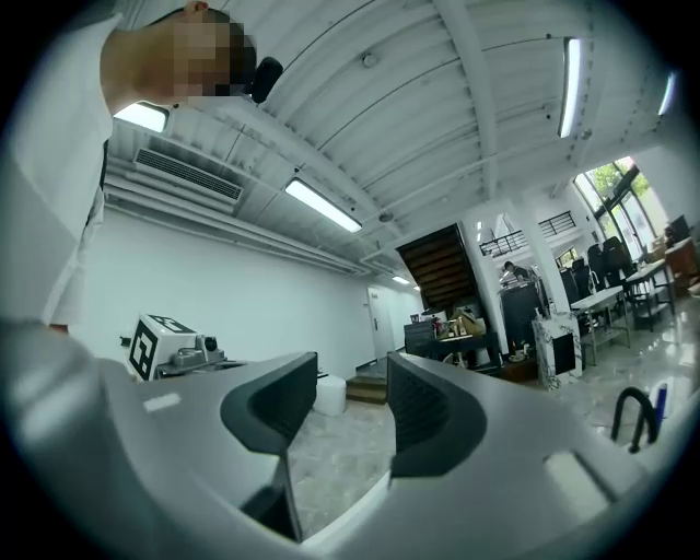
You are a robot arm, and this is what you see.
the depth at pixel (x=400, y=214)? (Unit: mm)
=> Around 2686mm
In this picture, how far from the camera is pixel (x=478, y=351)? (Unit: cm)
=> Around 202.7cm
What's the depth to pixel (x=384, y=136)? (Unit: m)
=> Around 1.377m
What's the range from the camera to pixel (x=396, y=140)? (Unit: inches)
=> Around 56.2in
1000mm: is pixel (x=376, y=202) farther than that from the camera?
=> Yes
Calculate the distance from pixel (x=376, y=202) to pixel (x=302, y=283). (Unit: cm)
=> Around 188.5cm
